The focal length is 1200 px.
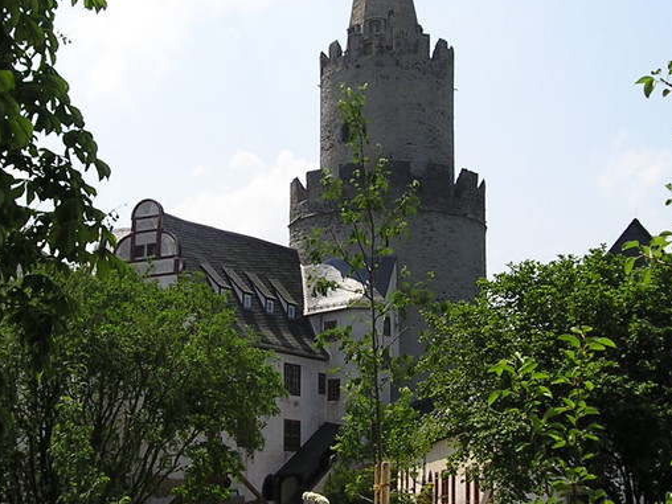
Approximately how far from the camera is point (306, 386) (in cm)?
6182

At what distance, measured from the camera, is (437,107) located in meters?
72.3

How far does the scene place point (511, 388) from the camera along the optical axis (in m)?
5.17

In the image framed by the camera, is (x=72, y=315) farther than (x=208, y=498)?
No

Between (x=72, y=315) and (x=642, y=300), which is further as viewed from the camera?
(x=642, y=300)

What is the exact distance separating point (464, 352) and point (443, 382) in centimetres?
100

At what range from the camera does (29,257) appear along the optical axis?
785cm

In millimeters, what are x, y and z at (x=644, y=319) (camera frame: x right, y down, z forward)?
(7512, 1647, 29231)

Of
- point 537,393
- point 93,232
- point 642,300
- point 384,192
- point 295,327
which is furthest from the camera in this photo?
point 295,327

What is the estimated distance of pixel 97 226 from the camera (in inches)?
306

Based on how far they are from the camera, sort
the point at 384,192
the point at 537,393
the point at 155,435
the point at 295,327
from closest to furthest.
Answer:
the point at 537,393
the point at 384,192
the point at 155,435
the point at 295,327

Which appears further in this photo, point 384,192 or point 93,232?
point 384,192

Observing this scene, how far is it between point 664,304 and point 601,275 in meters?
2.22

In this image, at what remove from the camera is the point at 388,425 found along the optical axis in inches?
550

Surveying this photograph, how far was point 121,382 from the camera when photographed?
2318 cm

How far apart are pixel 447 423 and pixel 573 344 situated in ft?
87.4

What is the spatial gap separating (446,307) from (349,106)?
348 centimetres

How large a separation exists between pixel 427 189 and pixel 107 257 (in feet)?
208

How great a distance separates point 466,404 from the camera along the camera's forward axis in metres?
31.1

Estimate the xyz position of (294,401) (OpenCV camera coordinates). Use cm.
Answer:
(-211, 757, 6038)

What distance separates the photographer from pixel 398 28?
2807 inches

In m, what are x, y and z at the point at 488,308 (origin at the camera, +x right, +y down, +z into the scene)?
(4.16, 1.56, 32.67)

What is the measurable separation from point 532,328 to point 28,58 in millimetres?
24082
